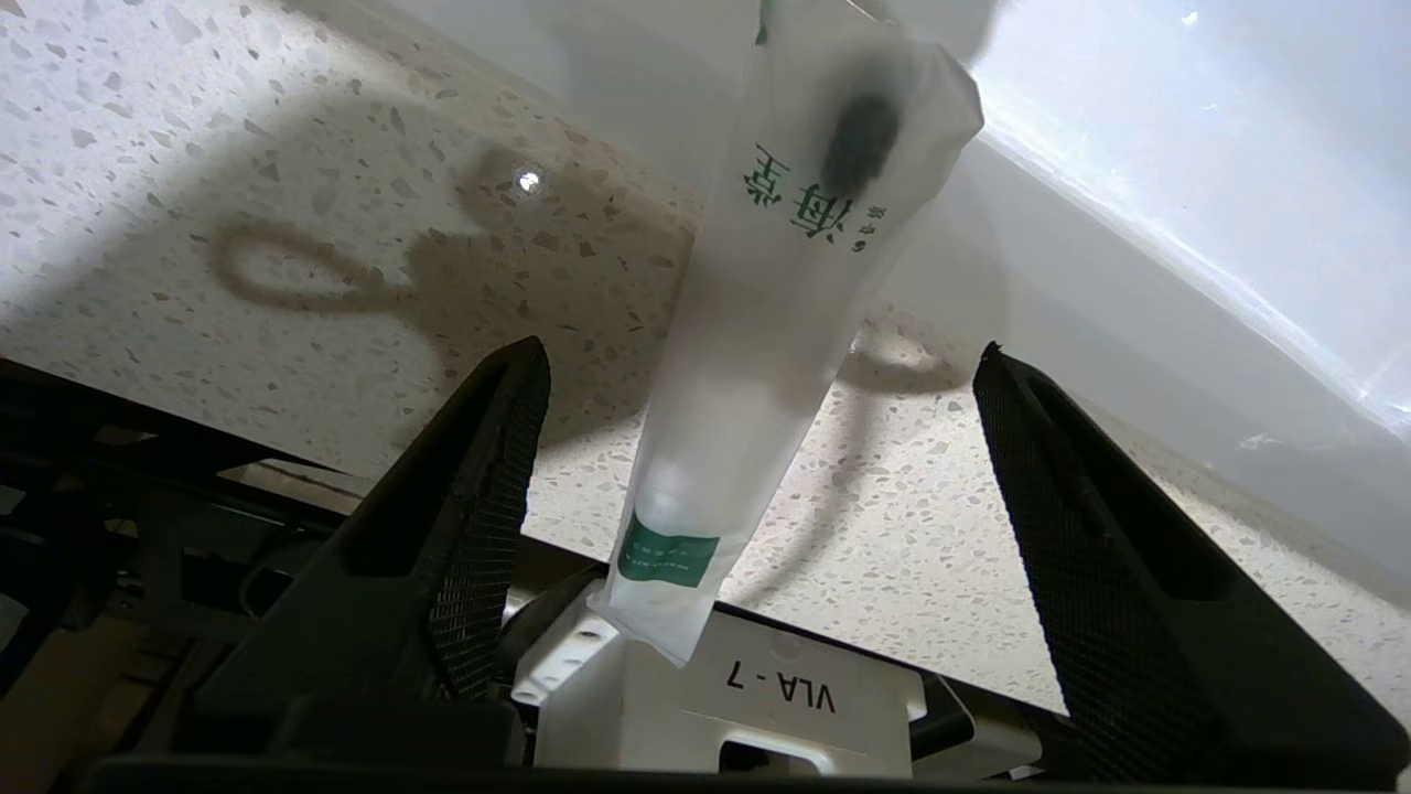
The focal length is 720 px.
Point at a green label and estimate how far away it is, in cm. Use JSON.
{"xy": [664, 558], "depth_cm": 20.1}
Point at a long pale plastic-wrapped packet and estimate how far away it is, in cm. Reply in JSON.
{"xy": [860, 119], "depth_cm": 10.6}
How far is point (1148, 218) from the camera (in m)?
0.275
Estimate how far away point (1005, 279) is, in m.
0.212
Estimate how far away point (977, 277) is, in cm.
20.3
